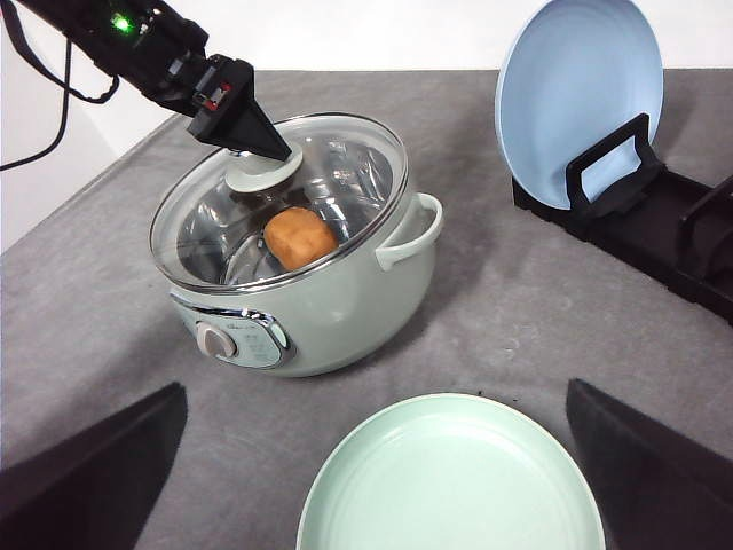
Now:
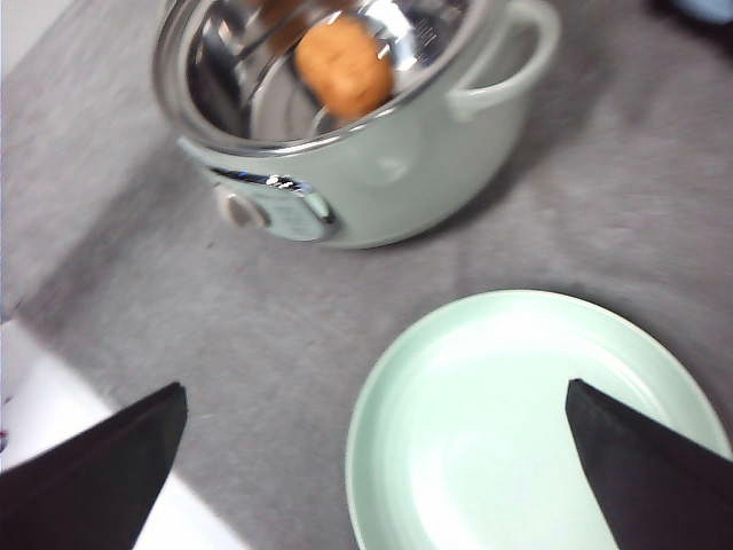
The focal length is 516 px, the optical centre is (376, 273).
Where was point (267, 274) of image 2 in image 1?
[227, 406]
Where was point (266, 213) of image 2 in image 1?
[235, 343]
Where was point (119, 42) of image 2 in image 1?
[106, 232]
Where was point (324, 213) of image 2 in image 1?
[282, 340]
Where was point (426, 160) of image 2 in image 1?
[358, 297]
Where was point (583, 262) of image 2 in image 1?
[483, 376]
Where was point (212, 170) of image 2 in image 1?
[195, 309]
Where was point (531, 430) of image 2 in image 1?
[453, 512]
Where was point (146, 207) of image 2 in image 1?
[118, 359]
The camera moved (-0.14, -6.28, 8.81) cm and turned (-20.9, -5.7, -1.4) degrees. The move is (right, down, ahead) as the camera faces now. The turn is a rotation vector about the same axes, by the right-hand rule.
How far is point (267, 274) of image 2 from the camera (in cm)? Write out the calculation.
Same point in image 1: (227, 406)
Lens distortion: small
With the camera's turn undone = (227, 406) rotated by (20.9, 5.7, 1.4) degrees = (284, 211)
Parallax in y = 211 - 274 = -63 px
Pixels from centre = 211 - 273 = -62 px
Depth = (focal length * move down - pixels from centre * move ahead) / parallax = (516 * (-6.28) - (-62) * 8.81) / (-63) = (-3240.48 - (-546.22)) / (-63) = -2694.26 / (-63) = 42.8 cm
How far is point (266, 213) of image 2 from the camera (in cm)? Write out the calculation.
Same point in image 1: (235, 343)
Lens distortion: small
With the camera's turn undone = (235, 343) rotated by (20.9, 5.7, 1.4) degrees = (288, 150)
Parallax in y = 150 - 213 = -63 px
Pixels from centre = 150 - 273 = -123 px
Depth = (focal length * move down - pixels from centre * move ahead) / parallax = (516 * (-6.28) - (-123) * 8.81) / (-63) = (-3240.48 - (-1083.63)) / (-63) = -2156.85 / (-63) = 34.2 cm
